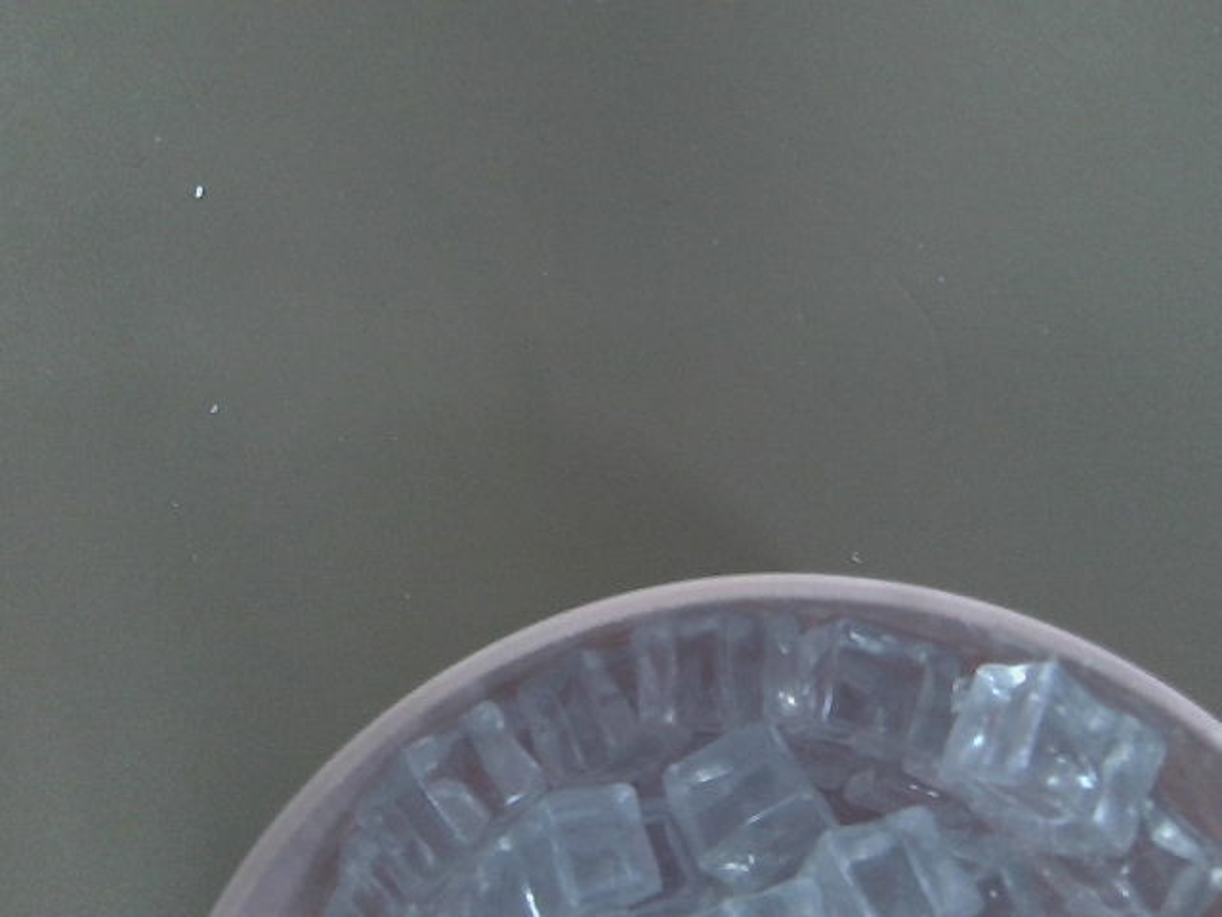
Operator: Please check if the ice at pixel (749, 810)'s width goes beyond 0.013 metres.
A) Yes
B) No
Robot: A
